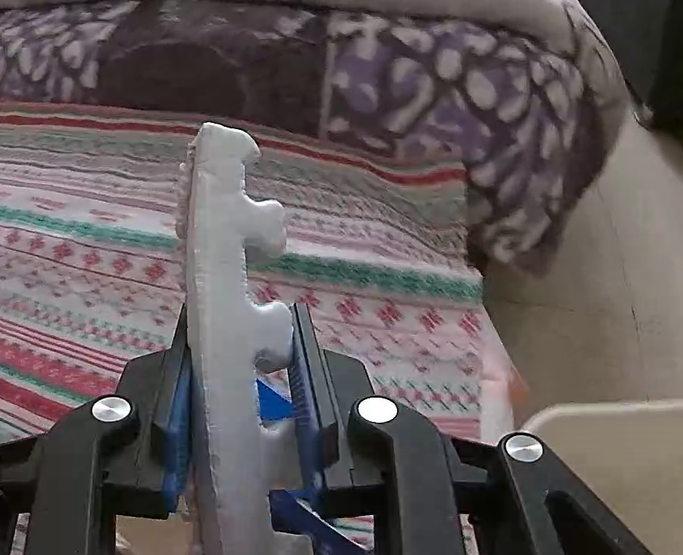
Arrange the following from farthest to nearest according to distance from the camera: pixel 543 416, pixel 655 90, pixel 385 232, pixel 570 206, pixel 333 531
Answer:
pixel 655 90, pixel 570 206, pixel 385 232, pixel 543 416, pixel 333 531

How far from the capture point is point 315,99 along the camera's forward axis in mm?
454

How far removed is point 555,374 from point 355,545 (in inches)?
19.52

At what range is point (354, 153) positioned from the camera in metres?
0.468

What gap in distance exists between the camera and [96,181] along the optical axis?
39.8 cm

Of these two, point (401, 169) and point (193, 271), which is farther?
point (401, 169)

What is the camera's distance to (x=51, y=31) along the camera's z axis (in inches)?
18.86

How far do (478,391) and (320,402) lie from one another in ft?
0.771

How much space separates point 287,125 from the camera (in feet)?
1.541

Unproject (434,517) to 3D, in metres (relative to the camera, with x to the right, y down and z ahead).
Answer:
(0.014, 0.034, 0.062)

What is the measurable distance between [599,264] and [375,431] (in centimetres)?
78.0

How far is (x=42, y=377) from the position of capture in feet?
0.918

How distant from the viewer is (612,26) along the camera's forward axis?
1.092 meters

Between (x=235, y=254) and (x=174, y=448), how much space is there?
4.9 cm

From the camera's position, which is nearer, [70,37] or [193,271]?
[193,271]

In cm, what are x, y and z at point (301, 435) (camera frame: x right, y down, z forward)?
(-0.7, 3.0, 8.8)

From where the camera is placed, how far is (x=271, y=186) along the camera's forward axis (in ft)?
1.348

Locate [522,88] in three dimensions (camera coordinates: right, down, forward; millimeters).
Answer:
(182, -172, 421)

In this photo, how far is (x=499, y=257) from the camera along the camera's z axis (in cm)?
45.7

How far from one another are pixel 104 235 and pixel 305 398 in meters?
0.322

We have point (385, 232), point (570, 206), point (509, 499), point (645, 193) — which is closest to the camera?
point (509, 499)

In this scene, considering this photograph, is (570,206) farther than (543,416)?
Yes

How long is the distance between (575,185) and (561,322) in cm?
23.3
